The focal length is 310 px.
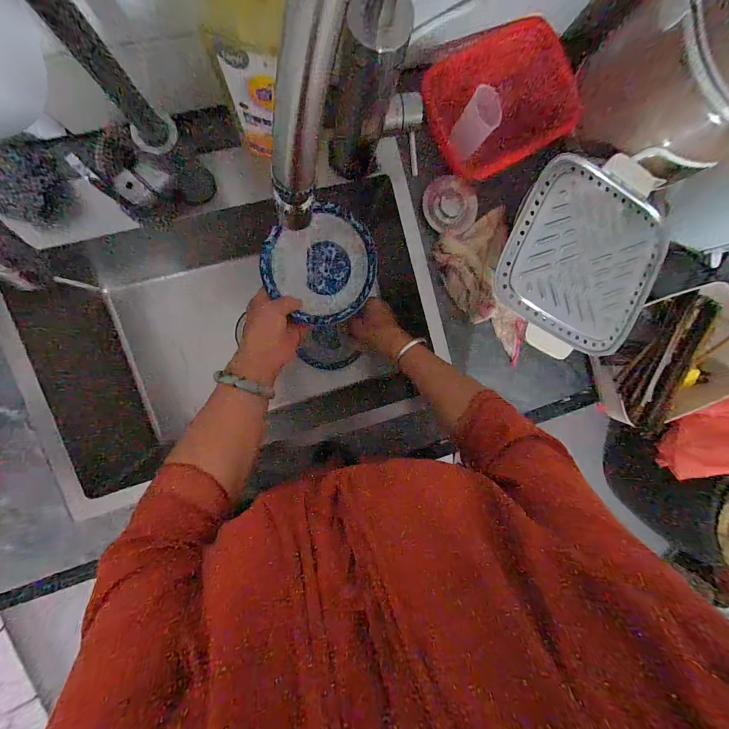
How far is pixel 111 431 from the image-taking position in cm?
47.1

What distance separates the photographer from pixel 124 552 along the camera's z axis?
244mm

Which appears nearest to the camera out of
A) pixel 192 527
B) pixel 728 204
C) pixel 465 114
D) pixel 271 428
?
pixel 192 527

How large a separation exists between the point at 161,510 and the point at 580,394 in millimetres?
594

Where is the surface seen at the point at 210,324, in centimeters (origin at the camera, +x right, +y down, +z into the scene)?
(-31.6, -8.3, 64.2)

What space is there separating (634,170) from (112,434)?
2.726 feet

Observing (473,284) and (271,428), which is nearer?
(271,428)

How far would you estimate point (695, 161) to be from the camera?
38.8 centimetres

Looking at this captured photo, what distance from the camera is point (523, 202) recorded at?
412 mm

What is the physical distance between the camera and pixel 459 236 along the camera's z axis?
1.513ft

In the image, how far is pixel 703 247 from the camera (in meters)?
0.51

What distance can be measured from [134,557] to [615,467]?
636mm

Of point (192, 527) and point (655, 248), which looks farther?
point (655, 248)

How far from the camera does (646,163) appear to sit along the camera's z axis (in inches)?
16.45

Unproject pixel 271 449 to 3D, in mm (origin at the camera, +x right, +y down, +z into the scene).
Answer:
(-107, 97, 358)

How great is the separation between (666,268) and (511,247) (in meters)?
0.39

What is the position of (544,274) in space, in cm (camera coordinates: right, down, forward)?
(24.4, -12.2, 42.4)

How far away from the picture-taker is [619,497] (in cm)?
50.3

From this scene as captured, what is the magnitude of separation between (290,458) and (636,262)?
1.767 feet

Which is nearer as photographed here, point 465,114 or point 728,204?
point 465,114

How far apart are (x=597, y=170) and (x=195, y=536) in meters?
0.64

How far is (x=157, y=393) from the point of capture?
23.45 inches

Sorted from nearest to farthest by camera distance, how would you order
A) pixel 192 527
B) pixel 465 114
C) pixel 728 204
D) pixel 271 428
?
pixel 192 527, pixel 271 428, pixel 465 114, pixel 728 204
